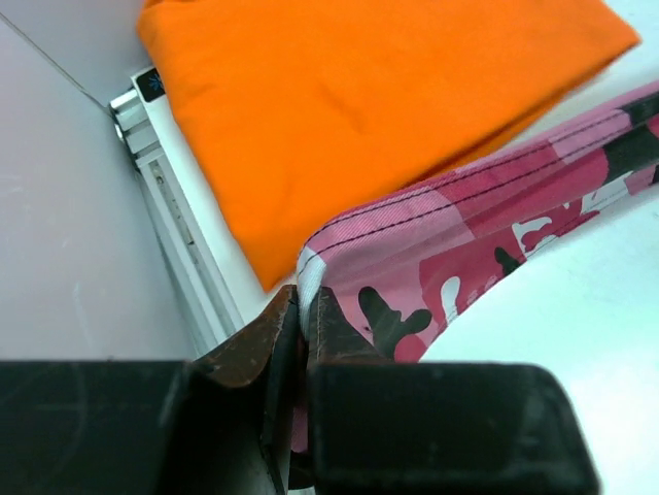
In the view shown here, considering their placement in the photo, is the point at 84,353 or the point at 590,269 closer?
the point at 84,353

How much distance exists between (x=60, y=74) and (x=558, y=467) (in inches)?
17.63

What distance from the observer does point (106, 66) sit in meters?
0.37

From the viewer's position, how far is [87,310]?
0.765 ft

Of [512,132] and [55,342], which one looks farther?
[512,132]

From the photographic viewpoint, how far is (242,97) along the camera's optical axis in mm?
334

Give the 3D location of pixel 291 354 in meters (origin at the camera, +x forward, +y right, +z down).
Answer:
(0.107, -0.008, 0.027)

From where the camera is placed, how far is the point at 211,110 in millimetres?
332

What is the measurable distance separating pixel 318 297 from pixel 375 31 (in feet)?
0.96

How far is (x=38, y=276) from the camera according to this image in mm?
206

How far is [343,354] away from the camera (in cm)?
8.4

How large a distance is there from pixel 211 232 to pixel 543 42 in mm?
308

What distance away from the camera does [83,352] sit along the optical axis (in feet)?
0.70

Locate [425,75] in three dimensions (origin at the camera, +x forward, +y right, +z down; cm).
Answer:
(32.5, 8.4, -14.2)

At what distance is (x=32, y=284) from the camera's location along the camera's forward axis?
199 mm

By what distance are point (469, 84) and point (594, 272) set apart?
177 millimetres

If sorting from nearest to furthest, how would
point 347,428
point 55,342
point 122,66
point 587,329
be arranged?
point 347,428
point 55,342
point 587,329
point 122,66

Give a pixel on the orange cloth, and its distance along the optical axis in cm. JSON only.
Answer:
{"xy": [359, 94], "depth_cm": 33.2}
